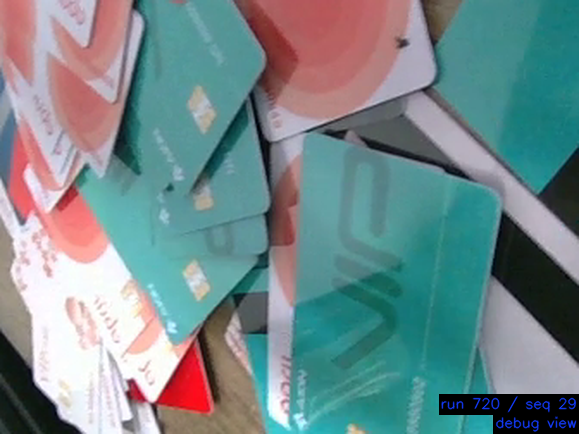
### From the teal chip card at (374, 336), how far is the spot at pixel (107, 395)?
roughly 15.2 centimetres

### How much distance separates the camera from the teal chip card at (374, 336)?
roughly 15.6 centimetres

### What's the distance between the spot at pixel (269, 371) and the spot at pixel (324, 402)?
roughly 2.3 centimetres

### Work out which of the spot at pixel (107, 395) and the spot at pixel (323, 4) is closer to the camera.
the spot at pixel (323, 4)

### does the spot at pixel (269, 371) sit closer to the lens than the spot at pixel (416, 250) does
no

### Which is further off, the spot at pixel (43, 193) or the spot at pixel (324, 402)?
the spot at pixel (43, 193)

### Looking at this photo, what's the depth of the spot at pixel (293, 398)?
roughly 18.5 centimetres

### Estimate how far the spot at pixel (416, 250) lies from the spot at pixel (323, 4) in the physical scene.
roughly 5.7 centimetres

